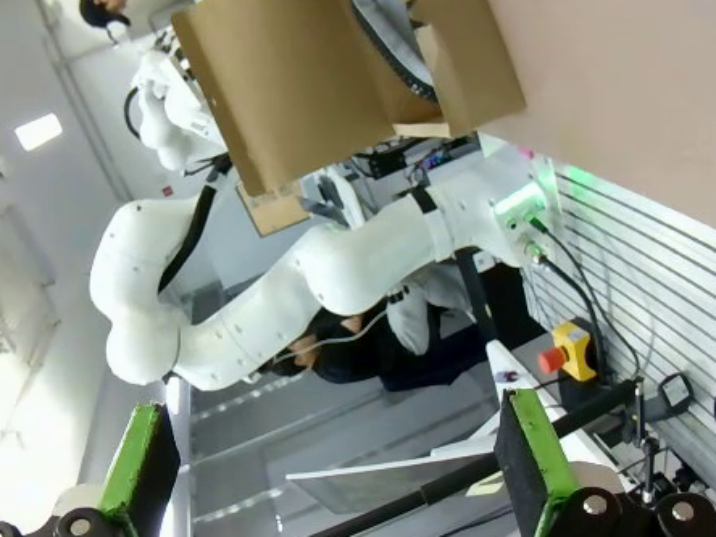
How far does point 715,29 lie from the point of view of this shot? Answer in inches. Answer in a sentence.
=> Point 715,29 sits 10.6 in from the camera.
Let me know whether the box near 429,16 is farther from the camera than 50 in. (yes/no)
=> no
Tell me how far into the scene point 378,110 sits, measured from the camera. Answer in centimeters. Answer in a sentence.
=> The distance from the camera to point 378,110 is 73.1 cm.
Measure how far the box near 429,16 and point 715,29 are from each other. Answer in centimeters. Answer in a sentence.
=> Measured point to point, the box near 429,16 and point 715,29 are 30.4 cm apart.
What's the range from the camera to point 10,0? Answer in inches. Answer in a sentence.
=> The distance from the camera to point 10,0 is 171.0 in.
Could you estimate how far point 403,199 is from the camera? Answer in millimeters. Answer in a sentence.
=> Looking through the camera, point 403,199 is about 917 mm away.
